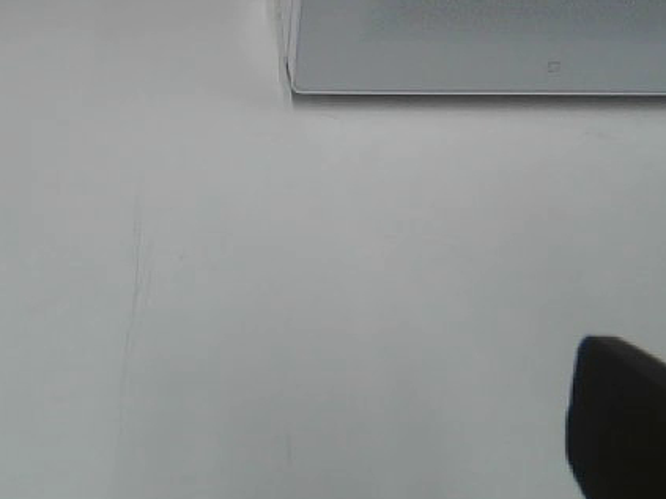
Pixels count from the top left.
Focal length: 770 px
1. From the camera's point of view, is the spot at pixel (336, 184) or the spot at pixel (288, 383) farther away?
The spot at pixel (336, 184)
2. From where the camera sits, does the spot at pixel (622, 462) lie nearer than the spot at pixel (122, 292)? Answer yes or no.
Yes
3. what is distance between the spot at pixel (312, 30) and the spot at pixel (537, 468)
~27.8 centimetres
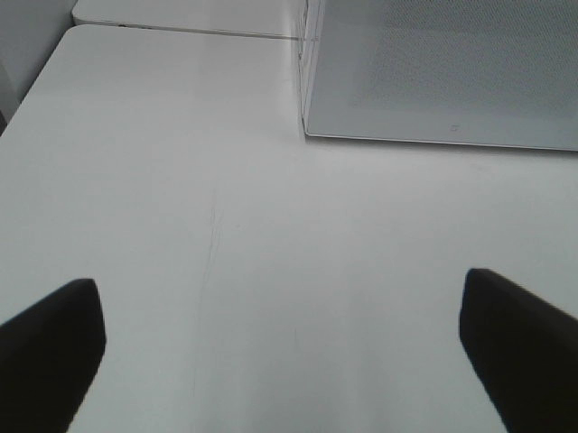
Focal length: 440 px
4. From the camera's point of view, is the spot at pixel (435, 100) or the spot at pixel (261, 349) farther away?
The spot at pixel (435, 100)
5. From where the camera sits, does the spot at pixel (62, 368) lie nearer than the spot at pixel (568, 232)? Answer yes or no.
Yes
6. what is distance between the spot at pixel (469, 263) and the spot at pixel (435, 100)
~17.4 centimetres
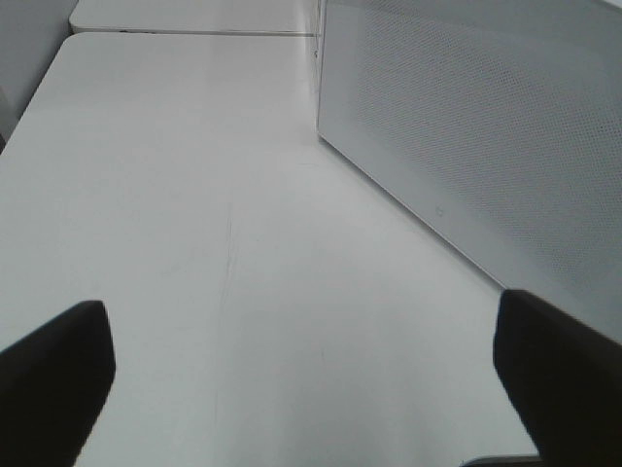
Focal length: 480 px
7. From the camera's point of view, is the spot at pixel (282, 271) or the spot at pixel (167, 41) farther away?
The spot at pixel (167, 41)
8. From where the camera sits, does the spot at pixel (374, 17) lie nearer than the spot at pixel (68, 57)? Answer yes or no.
Yes
9. what is distance between the spot at pixel (338, 444) and the spot at pixel (64, 261)
~28.1 centimetres
